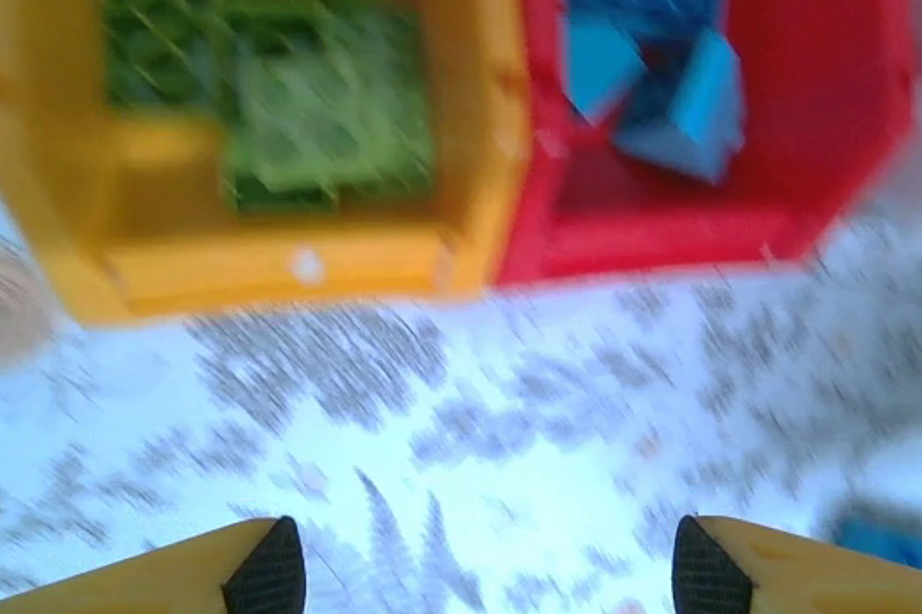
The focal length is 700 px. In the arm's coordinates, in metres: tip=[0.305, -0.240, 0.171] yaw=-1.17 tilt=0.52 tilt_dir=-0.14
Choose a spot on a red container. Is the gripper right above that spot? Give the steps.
Red container: pixel (820, 34)
Where the gripper would land: (360, 388)
Offset right in the image: about 0.146 m
Offset up in the image: about 0.117 m
Image right, in the arm's axes = (cos(yaw), sin(yaw)) = (cos(-1.17), sin(-1.17)) = (0.390, -0.921)
Image up, in the arm's axes = (-sin(yaw), cos(yaw)) = (0.921, 0.390)
Move = offset right * image right + offset up * image up = 0.146 * (0.390, -0.921) + 0.117 * (0.921, 0.390) = (0.165, -0.089) m
Goal = tip + move = (0.305, -0.240) + (0.165, -0.089) = (0.470, -0.329) m
Length of the move = sqrt(0.165^2 + (-0.089)^2) = 0.187 m
Lined up (within 0.02 m)? 0.187 >= 0.02, so no
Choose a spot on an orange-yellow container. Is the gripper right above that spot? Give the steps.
Orange-yellow container: pixel (108, 190)
Where the gripper would land: (360, 388)
Offset right in the image: about -0.074 m
Offset up in the image: about 0.065 m
Image right, in the arm's axes = (cos(yaw), sin(yaw)) = (cos(-1.17), sin(-1.17)) = (0.390, -0.921)
Image up, in the arm's axes = (-sin(yaw), cos(yaw)) = (0.921, 0.390)
Move = offset right * image right + offset up * image up = -0.074 * (0.390, -0.921) + 0.065 * (0.921, 0.390) = (0.031, 0.094) m
Goal = tip + move = (0.305, -0.240) + (0.031, 0.094) = (0.336, -0.146) m
Length of the move = sqrt(0.031^2 + 0.094^2) = 0.099 m
Lined up (within 0.02 m)? 0.099 >= 0.02, so no
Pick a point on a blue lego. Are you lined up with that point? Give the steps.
Blue lego: pixel (681, 124)
Where the gripper would land: (360, 388)
Offset right in the image: about 0.093 m
Offset up in the image: about 0.084 m
Image right, in the arm's axes = (cos(yaw), sin(yaw)) = (cos(-1.17), sin(-1.17)) = (0.390, -0.921)
Image up, in the arm's axes = (-sin(yaw), cos(yaw)) = (0.921, 0.390)
Move = offset right * image right + offset up * image up = 0.093 * (0.390, -0.921) + 0.084 * (0.921, 0.390) = (0.114, -0.053) m
Goal = tip + move = (0.305, -0.240) + (0.114, -0.053) = (0.419, -0.293) m
Length of the move = sqrt(0.114^2 + (-0.053)^2) = 0.126 m
Lined up (within 0.02 m)? 0.126 >= 0.02, so no
